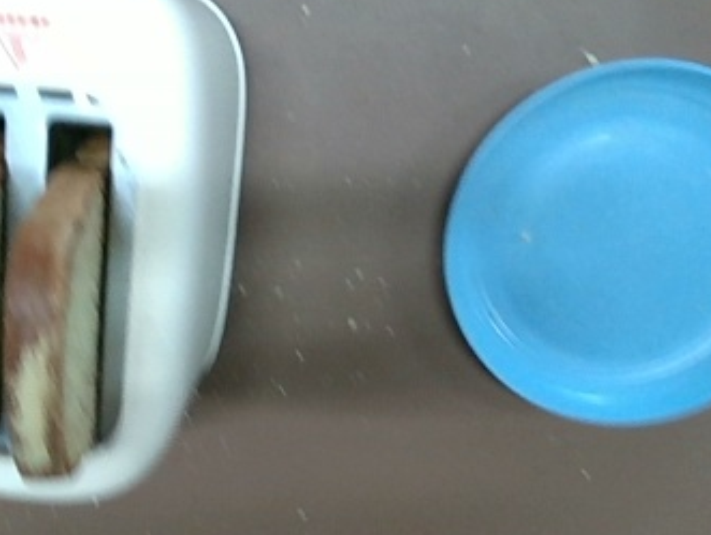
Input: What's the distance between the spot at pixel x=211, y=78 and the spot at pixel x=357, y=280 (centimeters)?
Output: 17.4
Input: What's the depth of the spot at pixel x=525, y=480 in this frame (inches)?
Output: 20.3
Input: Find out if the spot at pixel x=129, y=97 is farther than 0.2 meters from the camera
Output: yep
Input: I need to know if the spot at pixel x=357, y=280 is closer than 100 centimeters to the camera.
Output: yep
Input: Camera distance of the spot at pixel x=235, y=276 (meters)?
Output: 0.480
